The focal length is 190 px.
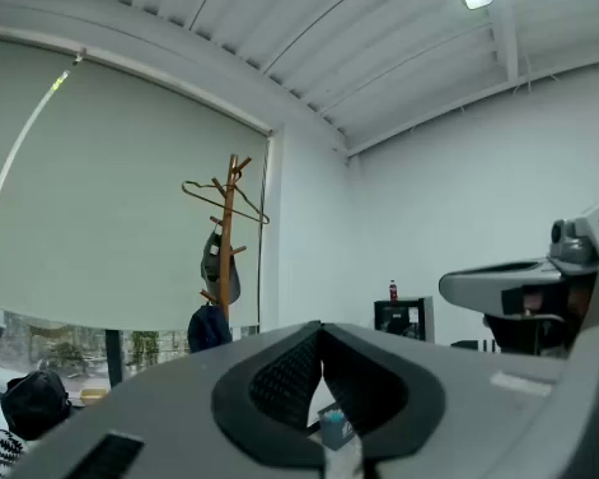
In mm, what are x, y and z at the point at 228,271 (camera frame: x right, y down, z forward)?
(-250, 115, 658)

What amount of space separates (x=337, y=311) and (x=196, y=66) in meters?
2.266

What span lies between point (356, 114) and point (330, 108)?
300mm

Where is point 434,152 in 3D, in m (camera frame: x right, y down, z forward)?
(1.317, -0.852, 1.519)

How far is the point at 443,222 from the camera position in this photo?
1420 millimetres

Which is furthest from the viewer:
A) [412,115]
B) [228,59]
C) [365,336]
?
[412,115]

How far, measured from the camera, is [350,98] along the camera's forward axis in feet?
5.198

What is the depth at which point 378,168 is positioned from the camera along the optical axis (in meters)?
1.965

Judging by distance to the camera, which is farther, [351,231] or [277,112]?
[351,231]

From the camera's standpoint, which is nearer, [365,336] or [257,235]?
[365,336]

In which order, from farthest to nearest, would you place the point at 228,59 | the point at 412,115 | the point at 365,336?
the point at 412,115
the point at 228,59
the point at 365,336

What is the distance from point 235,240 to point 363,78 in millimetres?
1766

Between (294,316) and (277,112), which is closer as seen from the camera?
(294,316)

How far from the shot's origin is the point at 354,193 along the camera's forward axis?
2105 mm

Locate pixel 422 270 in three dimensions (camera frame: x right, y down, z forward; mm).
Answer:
(1085, 289, 1502)

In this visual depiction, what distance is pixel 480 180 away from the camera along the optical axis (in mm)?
1197

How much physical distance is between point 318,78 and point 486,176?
1.720 m

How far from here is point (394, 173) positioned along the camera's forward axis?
1.817 m

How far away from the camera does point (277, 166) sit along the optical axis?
151.3cm

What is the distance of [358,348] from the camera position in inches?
3.03

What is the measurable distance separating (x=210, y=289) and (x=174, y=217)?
2.271 ft

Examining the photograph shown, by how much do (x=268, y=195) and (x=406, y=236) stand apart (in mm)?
1307

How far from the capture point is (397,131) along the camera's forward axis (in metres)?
1.718
